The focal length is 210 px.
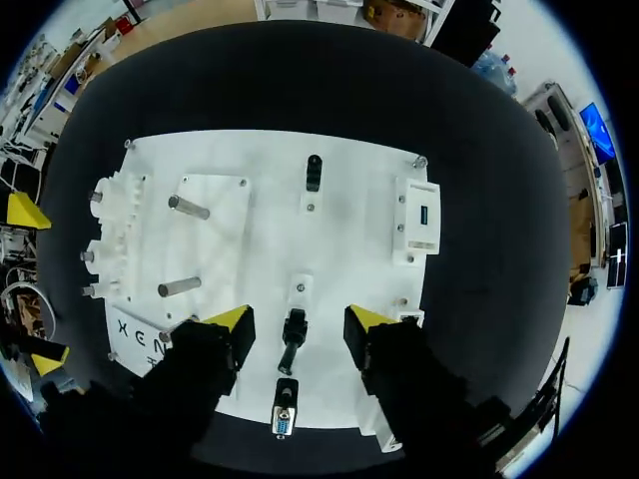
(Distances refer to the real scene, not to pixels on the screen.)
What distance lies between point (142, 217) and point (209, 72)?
0.17m

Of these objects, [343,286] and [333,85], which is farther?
[333,85]

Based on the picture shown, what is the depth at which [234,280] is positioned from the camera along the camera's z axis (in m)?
0.14

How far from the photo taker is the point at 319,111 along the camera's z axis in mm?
161

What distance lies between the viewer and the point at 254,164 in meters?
0.15

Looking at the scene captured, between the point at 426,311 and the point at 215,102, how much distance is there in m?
0.27

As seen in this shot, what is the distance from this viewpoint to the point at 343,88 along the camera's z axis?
16.4cm

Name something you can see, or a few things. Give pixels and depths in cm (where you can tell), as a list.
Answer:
- white socket block (419,214): 12.4 cm
- short black cable plug (293,334)
- metal multi-pin connector (285,418)

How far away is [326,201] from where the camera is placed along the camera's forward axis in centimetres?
14.6

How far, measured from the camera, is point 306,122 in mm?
159

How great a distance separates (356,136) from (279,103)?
7.5 centimetres

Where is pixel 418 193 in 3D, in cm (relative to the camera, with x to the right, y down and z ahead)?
(7.4, -2.7, 12.6)

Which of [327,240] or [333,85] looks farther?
[333,85]

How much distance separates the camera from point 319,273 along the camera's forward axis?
0.14 m

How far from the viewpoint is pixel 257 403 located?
0.430ft

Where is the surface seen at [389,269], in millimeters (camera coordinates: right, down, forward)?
(58, 26, 141)

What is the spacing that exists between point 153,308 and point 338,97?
0.25 meters
